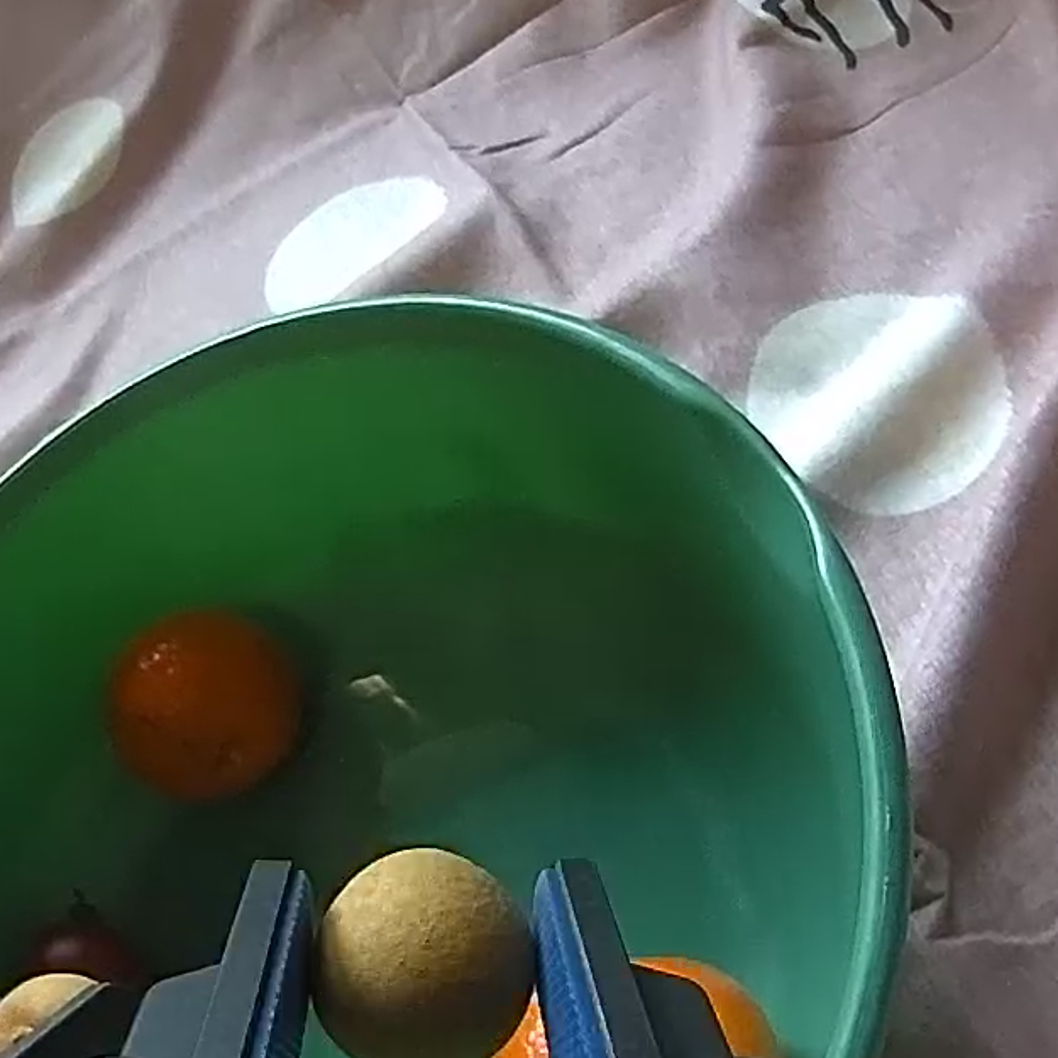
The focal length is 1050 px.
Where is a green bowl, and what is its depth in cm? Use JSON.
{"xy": [566, 611], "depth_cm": 21.3}
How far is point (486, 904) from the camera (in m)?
0.114
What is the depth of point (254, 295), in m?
0.342
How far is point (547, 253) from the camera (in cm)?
29.2
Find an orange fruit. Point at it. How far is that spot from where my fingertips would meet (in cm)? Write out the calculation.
Where the fingertips would meet: at (434, 911), depth ≈ 12.9 cm
Orange fruit: at (198, 688), depth ≈ 21.5 cm
Ahead = object depth - fingertip depth = 21.5 - 12.9 = 8.6 cm
Right of the fingertips ≈ -4.9 cm
Down from the fingertips ≈ -2.3 cm
Distance = √(ahead² + right² + down²) = √(8.6² + (-4.9)² + (-2.3)²) = 10.2 cm
